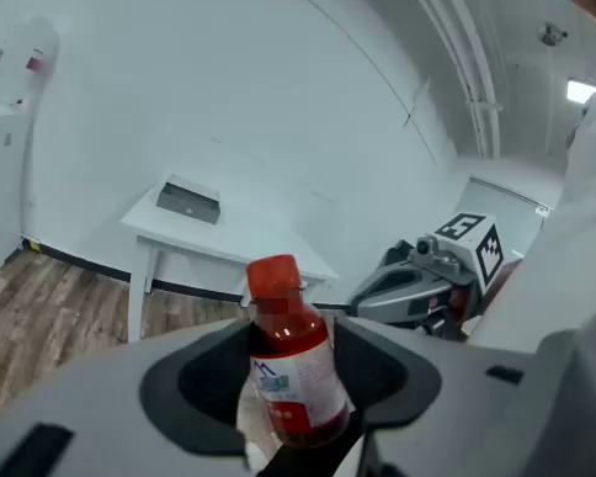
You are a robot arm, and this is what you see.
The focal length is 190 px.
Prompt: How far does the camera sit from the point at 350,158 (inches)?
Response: Roughly 46.7 inches.

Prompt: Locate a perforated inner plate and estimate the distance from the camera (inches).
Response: This image doesn't seem to have a perforated inner plate in it.

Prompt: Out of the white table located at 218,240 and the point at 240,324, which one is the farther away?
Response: The white table located at 218,240 is farther.

